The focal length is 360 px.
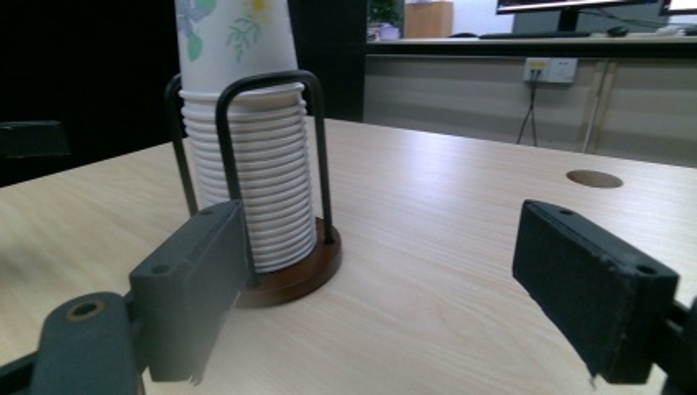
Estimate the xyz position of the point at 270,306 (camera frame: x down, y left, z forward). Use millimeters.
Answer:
(66, 46, 213)

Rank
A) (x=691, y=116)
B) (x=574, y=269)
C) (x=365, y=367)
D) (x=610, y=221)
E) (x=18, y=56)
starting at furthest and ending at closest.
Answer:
1. (x=691, y=116)
2. (x=18, y=56)
3. (x=610, y=221)
4. (x=365, y=367)
5. (x=574, y=269)

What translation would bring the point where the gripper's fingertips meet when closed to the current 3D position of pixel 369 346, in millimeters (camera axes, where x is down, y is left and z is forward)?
(70, -2, 71)

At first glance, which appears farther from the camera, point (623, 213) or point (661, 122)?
point (661, 122)

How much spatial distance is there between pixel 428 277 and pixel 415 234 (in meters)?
0.055

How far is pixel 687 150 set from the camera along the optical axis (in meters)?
1.156

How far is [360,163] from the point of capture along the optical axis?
1.417ft

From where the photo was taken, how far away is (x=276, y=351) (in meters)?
0.183

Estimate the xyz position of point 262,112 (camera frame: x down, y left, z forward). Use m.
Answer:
(-0.045, 0.045, 0.190)

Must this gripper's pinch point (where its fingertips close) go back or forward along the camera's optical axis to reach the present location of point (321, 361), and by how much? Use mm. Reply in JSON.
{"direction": "forward", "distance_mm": 63}

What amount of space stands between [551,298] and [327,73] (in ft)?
4.521

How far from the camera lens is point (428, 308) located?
206 mm

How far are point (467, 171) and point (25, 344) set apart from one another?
0.382 meters

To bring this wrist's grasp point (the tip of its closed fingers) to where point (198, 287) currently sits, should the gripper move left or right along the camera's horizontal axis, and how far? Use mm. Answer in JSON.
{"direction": "left", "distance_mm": 38}

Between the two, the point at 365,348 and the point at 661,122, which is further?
the point at 661,122

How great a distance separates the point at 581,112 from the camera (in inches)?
51.03

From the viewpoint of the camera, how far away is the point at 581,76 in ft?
4.130

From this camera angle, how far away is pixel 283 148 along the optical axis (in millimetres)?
202

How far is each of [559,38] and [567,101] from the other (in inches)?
8.74

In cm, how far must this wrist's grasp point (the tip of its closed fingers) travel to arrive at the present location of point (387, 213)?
20.5

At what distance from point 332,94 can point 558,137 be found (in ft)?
2.900

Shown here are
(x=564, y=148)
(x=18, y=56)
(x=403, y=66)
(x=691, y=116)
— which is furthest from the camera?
(x=403, y=66)

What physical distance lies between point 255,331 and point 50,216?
278 mm

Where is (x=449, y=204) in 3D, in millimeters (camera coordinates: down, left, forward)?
(7, -92, 324)

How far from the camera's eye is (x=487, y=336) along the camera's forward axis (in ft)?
0.606

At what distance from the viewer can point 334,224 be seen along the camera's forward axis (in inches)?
11.79

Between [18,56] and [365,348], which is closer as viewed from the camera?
[365,348]
